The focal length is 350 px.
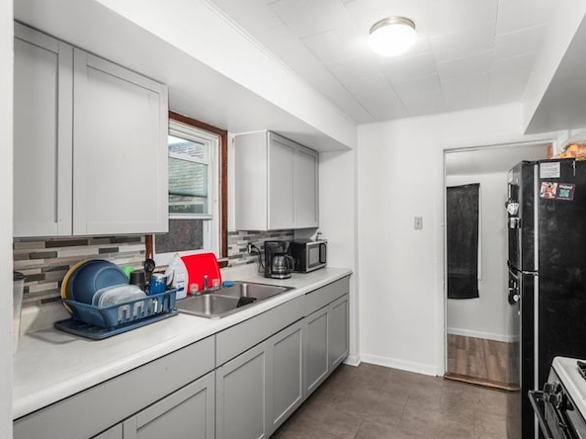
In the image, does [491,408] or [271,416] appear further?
[491,408]

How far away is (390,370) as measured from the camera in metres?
3.10

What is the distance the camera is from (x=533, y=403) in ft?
3.98

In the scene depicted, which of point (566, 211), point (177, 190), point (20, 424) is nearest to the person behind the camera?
point (20, 424)

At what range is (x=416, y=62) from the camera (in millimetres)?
2065

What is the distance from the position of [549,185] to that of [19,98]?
2268 millimetres

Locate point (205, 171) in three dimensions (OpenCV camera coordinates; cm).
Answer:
(-64, -35, 257)

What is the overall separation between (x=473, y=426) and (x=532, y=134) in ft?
6.99

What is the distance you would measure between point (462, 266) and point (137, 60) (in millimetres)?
3585

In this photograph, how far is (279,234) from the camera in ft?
10.7

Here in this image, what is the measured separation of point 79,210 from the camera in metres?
1.35

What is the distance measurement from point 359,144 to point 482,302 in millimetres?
2209

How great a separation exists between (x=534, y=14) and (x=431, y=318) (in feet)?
7.55

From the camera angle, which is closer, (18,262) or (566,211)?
(18,262)

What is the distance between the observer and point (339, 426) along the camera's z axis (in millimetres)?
2244

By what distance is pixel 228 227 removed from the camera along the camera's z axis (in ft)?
8.80

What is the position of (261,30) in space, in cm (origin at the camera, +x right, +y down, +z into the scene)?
(-15, -92, 172)

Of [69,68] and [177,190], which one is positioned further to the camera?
[177,190]

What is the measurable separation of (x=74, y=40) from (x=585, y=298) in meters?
2.49

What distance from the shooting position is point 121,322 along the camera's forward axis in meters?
1.43

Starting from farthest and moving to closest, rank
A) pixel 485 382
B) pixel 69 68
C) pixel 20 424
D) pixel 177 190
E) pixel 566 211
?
1. pixel 485 382
2. pixel 177 190
3. pixel 566 211
4. pixel 69 68
5. pixel 20 424

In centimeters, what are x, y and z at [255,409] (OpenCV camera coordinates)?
(-20, 100, 184)

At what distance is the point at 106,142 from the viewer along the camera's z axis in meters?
1.45
